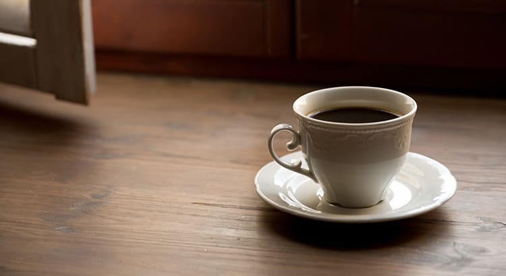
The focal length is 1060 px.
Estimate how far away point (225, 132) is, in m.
0.990
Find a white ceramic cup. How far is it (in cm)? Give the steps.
Location: (351, 144)
Edges: (275, 160), (410, 129)
Size in the image = √((410 − 275)² + (160 − 129)²) = 139 px
Actual size ≈ 9.8 cm
Depth = focal length × actual size / size in the image = 1060 × 9.8 / 139 = 74.7 cm
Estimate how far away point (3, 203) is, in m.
0.835
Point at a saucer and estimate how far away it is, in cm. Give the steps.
Location: (397, 202)
Edges: (256, 192), (456, 189)
Size in the image = √((456 − 256)² + (192 − 189)²) = 200 px
Actual size ≈ 14.7 cm
Depth = focal length × actual size / size in the image = 1060 × 14.7 / 200 = 77.9 cm
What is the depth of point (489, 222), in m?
0.779
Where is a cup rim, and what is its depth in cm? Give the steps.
Location: (355, 124)
Edges: (292, 108), (416, 109)
Size in the image = √((416 − 292)² + (109 − 108)²) = 124 px
Actual size ≈ 8.7 cm
Depth = focal length × actual size / size in the image = 1060 × 8.7 / 124 = 74.4 cm
